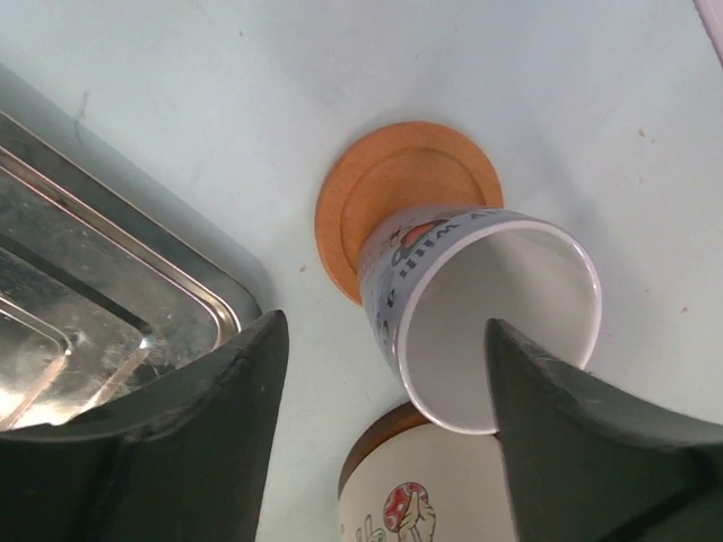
Query: Need to know: does aligning with the grey metal tray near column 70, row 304 require a leftward move of the jaws? Reply YES or NO.
Result: YES
Query: Is the brown coaster near column 414, row 164 inside 0.07 m of the manipulator's finger tips? Reply YES or NO.
Result: NO
Query: How far does the hand need to go straight ahead to be even with the grey metal tray? Use m. Digits only.
Result: 0.033
